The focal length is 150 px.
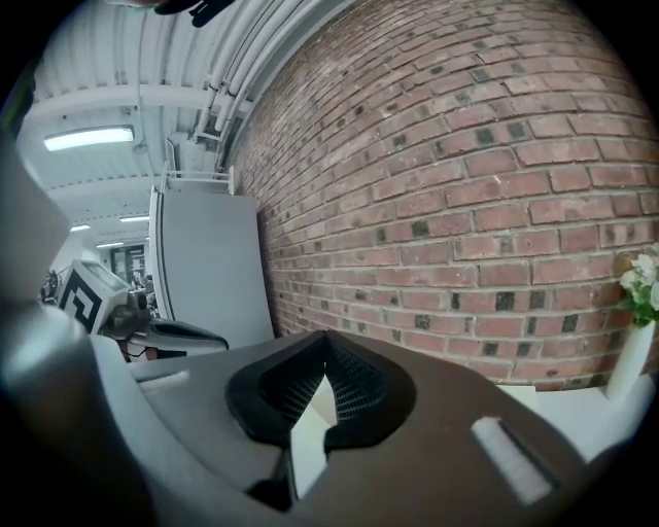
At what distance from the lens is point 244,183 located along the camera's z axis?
1.18 m

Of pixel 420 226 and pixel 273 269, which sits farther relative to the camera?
pixel 273 269

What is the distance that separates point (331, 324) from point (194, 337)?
0.53 m

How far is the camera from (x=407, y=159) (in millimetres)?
329

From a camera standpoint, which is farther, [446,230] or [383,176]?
[383,176]

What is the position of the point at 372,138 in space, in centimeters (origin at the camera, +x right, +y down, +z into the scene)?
(12.9, -35.5, 38.3)

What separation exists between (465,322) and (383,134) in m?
0.53

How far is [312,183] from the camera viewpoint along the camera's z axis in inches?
22.90

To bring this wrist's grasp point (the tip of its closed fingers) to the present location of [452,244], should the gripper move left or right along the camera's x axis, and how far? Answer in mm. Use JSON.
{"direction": "right", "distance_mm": 282}

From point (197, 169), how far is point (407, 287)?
2.80 meters

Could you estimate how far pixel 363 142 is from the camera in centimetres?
40.3

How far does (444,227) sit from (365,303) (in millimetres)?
310

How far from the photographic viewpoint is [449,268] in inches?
11.81

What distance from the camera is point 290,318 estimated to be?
828 millimetres

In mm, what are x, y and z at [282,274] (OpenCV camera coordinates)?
(-252, 87, 832)

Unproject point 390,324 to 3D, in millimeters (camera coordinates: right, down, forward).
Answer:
(183, 195, 418)

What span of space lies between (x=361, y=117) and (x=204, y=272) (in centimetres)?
90.1

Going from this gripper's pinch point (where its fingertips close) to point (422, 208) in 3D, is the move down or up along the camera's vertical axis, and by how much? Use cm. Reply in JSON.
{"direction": "up", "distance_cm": 17.2}

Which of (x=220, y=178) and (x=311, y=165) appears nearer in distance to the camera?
(x=311, y=165)

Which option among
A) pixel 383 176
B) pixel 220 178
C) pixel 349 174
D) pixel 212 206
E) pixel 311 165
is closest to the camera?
pixel 383 176

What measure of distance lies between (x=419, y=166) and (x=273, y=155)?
32.17 inches

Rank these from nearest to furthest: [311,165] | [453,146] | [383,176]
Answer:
[453,146]
[383,176]
[311,165]

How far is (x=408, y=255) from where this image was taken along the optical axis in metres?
0.37

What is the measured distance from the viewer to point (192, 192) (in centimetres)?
58.4

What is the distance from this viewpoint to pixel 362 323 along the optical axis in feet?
1.60

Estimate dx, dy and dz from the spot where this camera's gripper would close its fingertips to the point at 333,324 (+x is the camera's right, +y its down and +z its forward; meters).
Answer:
(0.026, 0.212, 0.485)

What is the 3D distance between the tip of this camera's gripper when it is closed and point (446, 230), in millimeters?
350
